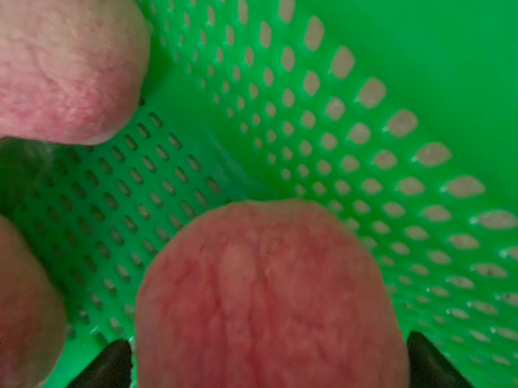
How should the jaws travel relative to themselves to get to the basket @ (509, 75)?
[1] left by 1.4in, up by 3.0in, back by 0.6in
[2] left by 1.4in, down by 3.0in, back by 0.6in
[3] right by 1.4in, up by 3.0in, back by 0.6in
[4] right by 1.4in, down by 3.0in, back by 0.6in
[3] right by 1.4in, up by 3.0in, back by 0.6in

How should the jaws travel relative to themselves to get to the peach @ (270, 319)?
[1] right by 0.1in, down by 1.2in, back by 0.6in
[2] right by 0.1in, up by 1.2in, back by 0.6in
[2] right by 0.1in, up by 1.2in, back by 0.6in

